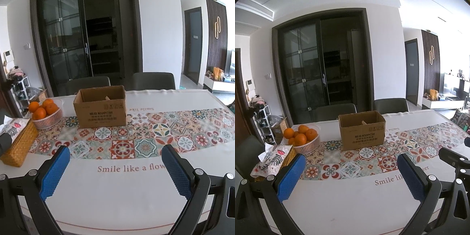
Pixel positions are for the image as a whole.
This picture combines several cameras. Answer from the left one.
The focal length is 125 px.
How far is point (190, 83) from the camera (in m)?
2.852
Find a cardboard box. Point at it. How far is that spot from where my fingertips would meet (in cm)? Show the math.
Where the fingertips would meet: at (116, 146), depth ~ 12.9 cm
Cardboard box: at (100, 109), depth ~ 54.5 cm
Forward = object depth - fingertip depth = 54.5 - 12.9 = 41.6 cm
Right of the fingertips ~ -6.5 cm
Down from the fingertips ~ -4.5 cm
Straight-line distance = sqrt(forward**2 + right**2 + down**2) = sqrt(41.6**2 + (-6.5)**2 + (-4.5)**2) = 42.3 cm
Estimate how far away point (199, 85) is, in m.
2.593
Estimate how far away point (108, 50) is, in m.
1.771
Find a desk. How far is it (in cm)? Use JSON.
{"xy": [113, 194], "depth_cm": 32.8}
